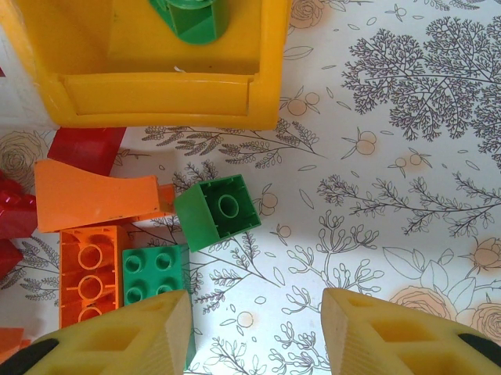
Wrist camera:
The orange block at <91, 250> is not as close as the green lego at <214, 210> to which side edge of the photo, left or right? Right.
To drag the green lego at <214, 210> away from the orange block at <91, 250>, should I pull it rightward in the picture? Yes.
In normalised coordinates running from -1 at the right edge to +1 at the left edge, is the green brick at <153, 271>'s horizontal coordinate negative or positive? Positive.
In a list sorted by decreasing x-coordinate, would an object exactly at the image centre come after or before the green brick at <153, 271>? Before.
